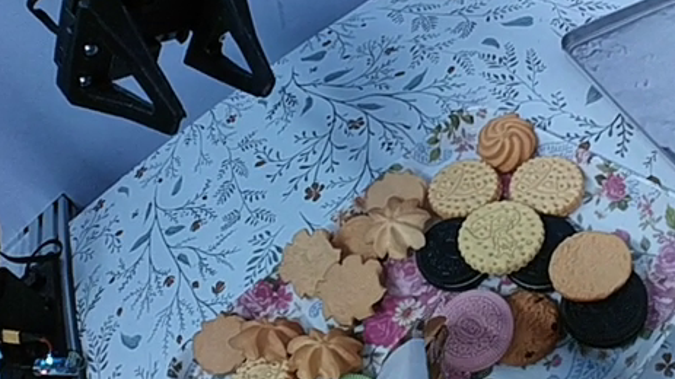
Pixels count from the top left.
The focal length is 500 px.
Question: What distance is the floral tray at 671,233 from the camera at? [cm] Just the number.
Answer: 25.1

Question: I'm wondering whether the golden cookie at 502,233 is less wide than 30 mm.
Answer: Nope

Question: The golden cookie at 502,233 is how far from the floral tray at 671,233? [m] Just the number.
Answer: 0.099

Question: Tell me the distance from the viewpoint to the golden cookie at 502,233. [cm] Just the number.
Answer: 26.7

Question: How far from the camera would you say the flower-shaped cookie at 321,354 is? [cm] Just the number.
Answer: 24.5

